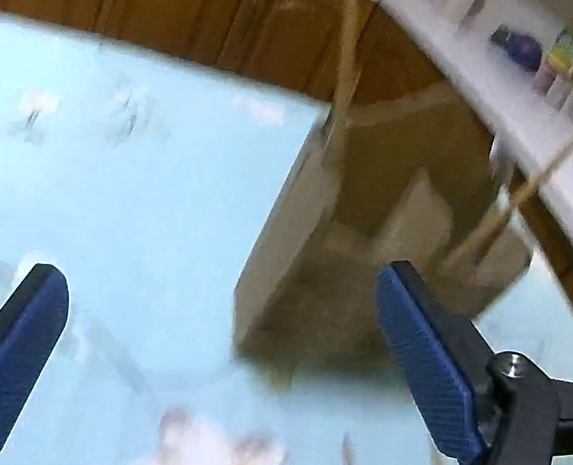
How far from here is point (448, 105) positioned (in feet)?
0.869

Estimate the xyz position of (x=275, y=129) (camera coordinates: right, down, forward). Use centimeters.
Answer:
(-1.1, -11.0, 51.3)

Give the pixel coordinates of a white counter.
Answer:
(484, 72)

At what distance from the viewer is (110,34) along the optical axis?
1156mm

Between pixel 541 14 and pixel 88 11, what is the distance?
4.550ft

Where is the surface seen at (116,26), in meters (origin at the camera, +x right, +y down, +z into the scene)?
(-0.448, -0.542, 1.144)

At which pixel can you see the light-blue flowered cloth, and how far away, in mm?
(83, 174), 350 mm

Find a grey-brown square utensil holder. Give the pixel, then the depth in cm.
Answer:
(304, 253), 24.3 cm

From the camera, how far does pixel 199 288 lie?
1.081 feet

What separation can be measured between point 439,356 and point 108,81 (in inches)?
17.74

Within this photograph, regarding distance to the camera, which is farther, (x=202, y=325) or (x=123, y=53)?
(x=123, y=53)

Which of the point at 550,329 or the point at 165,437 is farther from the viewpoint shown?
the point at 550,329

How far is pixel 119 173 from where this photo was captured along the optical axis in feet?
1.214

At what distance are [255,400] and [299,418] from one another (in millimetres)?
30

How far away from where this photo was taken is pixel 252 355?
31.0cm

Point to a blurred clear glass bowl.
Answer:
(115, 355)

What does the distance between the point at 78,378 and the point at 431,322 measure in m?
0.217

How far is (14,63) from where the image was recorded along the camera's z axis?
1.316ft

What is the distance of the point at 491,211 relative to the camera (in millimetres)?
307

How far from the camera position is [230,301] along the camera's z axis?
0.334 metres

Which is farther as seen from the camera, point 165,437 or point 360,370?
point 360,370
